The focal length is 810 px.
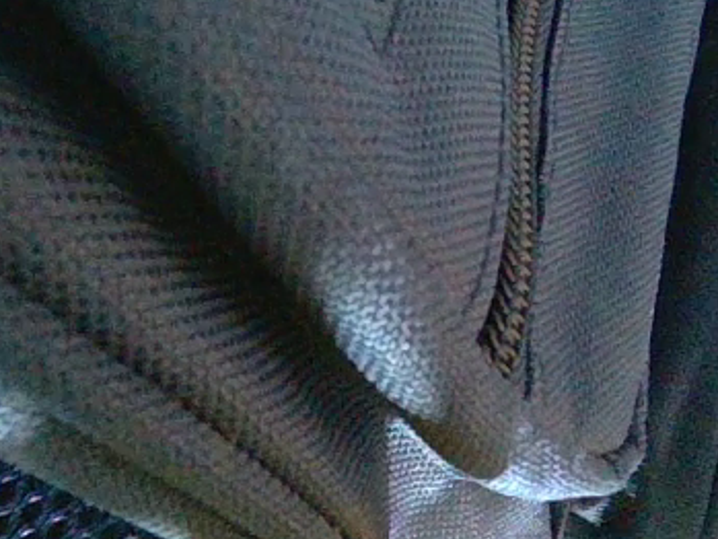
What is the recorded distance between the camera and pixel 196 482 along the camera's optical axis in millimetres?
73

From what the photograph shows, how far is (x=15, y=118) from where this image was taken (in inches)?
2.45

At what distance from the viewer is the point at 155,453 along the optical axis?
7.0cm

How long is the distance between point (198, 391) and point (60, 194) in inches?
0.84

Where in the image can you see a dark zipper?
(515,268)

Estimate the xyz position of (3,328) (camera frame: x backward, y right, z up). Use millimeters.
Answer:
(-61, -27, -4)

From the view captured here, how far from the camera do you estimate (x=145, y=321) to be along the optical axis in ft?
0.23

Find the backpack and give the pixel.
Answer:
(157, 114)

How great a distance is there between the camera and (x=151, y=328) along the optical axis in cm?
7.0

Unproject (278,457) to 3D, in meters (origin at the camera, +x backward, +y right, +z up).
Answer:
(-0.081, -0.008, -0.019)

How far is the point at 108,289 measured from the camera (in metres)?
0.07

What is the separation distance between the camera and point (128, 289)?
0.224 feet

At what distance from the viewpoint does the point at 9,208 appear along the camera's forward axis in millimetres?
61
